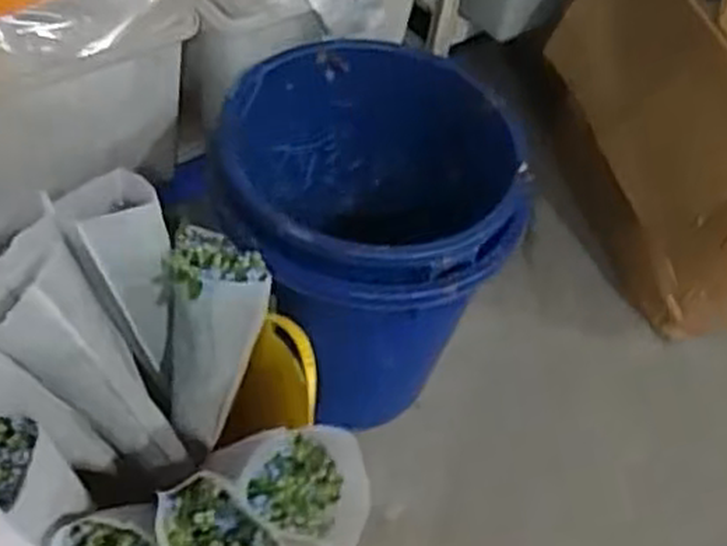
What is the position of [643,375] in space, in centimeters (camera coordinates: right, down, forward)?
(50.9, 18.7, 162.0)

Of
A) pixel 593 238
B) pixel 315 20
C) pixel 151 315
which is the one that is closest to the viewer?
pixel 151 315

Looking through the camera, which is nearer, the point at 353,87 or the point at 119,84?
the point at 119,84

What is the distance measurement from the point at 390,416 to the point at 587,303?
0.518m

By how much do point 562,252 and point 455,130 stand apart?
1.685 ft

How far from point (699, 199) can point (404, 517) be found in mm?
741

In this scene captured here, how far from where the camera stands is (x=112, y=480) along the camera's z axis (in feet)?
3.855

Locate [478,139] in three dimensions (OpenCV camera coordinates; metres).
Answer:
(0.187, -0.217, 1.446)

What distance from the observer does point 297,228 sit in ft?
3.733

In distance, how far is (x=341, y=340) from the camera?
122.9 cm

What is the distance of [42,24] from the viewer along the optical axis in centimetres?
115.8

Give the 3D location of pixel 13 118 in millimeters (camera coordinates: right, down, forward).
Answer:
(-480, -212, 1206)

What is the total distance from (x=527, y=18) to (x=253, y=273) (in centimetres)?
108.6

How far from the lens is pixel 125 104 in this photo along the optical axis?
4.083ft

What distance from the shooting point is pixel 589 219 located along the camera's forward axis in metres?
1.824

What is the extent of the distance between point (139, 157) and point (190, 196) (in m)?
0.323

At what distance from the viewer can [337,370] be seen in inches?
50.84

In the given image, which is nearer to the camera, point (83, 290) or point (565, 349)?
point (83, 290)

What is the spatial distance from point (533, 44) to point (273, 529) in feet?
4.378

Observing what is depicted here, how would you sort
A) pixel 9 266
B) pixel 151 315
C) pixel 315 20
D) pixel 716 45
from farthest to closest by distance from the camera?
pixel 716 45, pixel 315 20, pixel 151 315, pixel 9 266

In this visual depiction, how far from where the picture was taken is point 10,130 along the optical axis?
3.956ft

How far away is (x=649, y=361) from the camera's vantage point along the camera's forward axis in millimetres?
1647

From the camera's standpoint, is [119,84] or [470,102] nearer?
[119,84]
